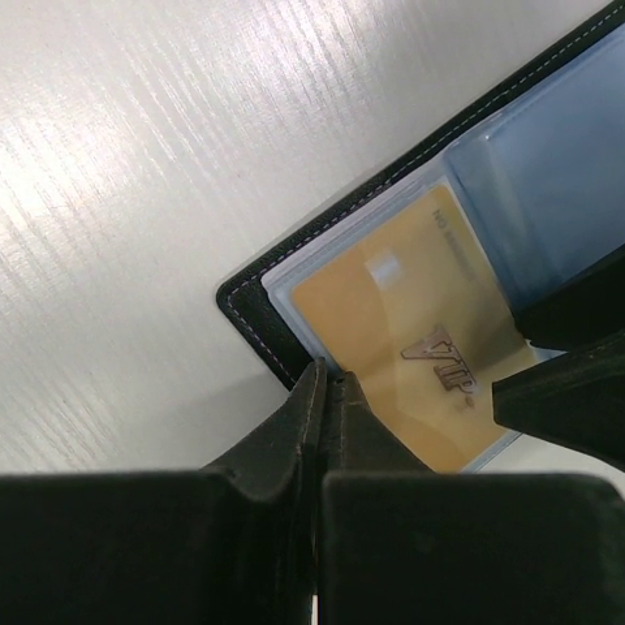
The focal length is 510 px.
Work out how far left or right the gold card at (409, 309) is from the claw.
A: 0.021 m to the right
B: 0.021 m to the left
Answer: A
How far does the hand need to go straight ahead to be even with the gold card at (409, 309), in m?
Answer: 0.017 m
